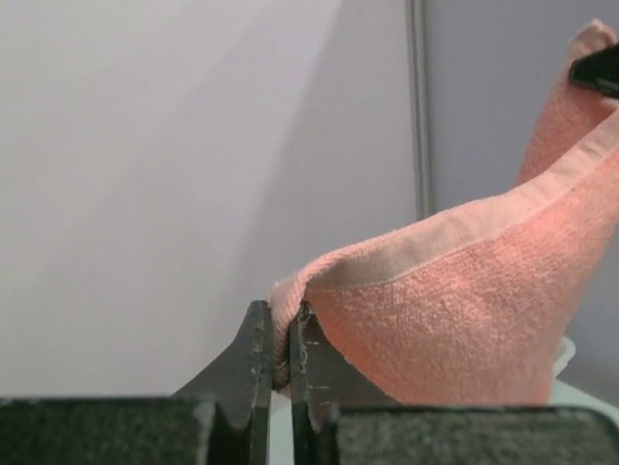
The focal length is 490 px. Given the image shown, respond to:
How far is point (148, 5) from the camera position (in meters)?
0.657

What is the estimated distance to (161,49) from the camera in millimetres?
679

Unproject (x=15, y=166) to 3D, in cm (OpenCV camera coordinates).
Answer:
(-36.3, -8.1, 59.1)

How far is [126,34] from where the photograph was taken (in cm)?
64.5

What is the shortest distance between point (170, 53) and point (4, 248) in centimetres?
34.2

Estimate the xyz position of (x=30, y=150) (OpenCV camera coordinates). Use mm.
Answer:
(-347, -102, 598)

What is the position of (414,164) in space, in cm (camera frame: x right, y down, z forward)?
(22.7, -14.7, 108.0)

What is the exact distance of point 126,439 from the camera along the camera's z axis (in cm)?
3.2

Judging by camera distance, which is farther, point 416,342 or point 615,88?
point 615,88

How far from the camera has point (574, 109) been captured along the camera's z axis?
0.290 metres

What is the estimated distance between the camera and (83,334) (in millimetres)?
692

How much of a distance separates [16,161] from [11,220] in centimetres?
7.4

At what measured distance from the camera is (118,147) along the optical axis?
26.30 inches

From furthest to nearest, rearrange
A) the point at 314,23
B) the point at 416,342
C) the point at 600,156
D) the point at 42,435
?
the point at 314,23, the point at 600,156, the point at 416,342, the point at 42,435

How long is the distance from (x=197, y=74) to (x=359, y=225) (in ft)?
1.487

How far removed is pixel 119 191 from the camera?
68.2 centimetres

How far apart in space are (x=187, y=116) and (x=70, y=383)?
1.414ft

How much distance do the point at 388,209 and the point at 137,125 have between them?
0.570 m

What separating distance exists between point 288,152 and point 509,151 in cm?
41.0

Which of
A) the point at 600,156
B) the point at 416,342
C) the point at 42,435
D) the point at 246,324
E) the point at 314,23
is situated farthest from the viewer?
the point at 314,23

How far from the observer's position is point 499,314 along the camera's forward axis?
0.187 m

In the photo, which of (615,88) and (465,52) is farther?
(465,52)

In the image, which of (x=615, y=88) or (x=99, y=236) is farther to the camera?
(x=99, y=236)
